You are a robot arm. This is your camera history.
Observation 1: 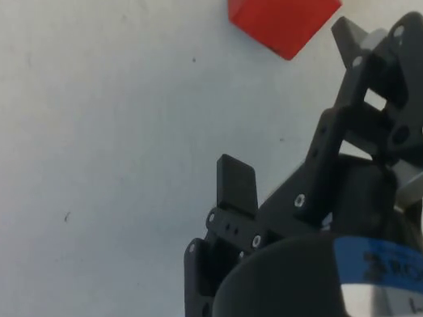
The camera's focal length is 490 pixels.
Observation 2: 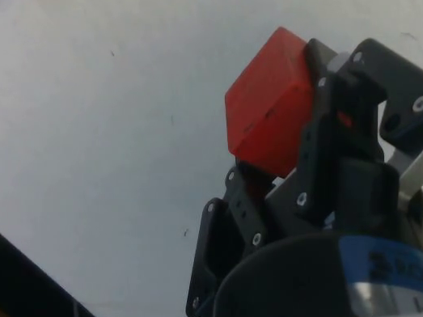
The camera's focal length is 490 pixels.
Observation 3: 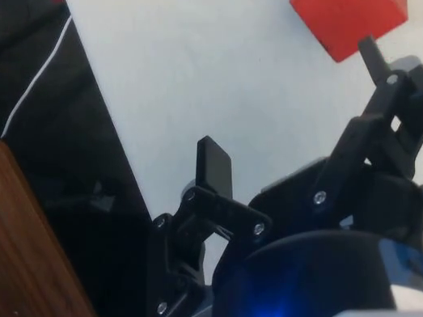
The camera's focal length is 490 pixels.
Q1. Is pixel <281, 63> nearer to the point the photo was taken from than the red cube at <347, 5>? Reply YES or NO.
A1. NO

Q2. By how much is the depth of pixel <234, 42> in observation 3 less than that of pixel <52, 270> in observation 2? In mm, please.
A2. 262 mm

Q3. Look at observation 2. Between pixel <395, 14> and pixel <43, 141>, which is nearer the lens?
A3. Pixel <395, 14>

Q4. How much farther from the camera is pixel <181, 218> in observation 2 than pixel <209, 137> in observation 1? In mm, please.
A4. 169 mm

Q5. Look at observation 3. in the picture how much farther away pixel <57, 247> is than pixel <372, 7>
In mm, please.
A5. Approximately 431 mm

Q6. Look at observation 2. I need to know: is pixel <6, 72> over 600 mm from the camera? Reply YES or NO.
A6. NO

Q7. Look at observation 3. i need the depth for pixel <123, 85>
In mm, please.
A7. Approximately 489 mm

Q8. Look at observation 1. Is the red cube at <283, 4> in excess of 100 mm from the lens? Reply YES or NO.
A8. YES

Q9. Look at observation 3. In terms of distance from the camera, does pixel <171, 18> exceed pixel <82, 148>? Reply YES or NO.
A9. NO

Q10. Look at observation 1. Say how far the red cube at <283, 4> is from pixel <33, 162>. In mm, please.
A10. Approximately 268 mm

